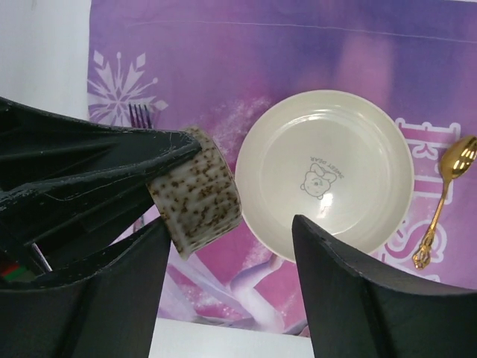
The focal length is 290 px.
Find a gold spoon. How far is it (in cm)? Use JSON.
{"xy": [457, 158], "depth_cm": 32.5}
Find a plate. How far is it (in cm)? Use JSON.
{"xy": [325, 156], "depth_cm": 34.5}
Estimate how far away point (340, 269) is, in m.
0.084
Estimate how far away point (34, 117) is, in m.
0.132
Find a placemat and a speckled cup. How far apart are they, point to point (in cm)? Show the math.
Placemat: pixel (209, 63), depth ≈ 35.2 cm
Speckled cup: pixel (196, 198), depth ≈ 13.6 cm
Gap across the image ≈ 15.1 cm
Depth gap = 35.2 - 13.6 = 21.6 cm
Straight-line distance = sqrt(gap across the image^2 + depth gap^2) = sqrt(15.1^2 + 21.6^2) = 26.4 cm
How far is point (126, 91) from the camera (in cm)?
36.0
